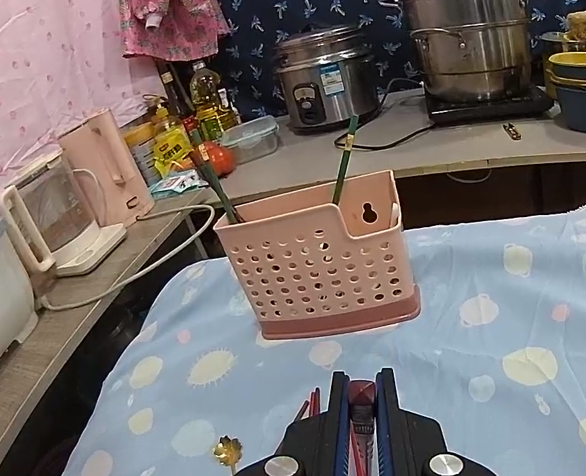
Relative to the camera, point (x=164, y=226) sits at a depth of 30.0 in.
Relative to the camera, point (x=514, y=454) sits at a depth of 9.9 in.
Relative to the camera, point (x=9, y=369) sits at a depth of 20.3 in.
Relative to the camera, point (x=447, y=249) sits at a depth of 18.5 in.
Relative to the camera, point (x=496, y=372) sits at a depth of 12.5 in.
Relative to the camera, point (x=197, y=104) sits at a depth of 45.0 in.
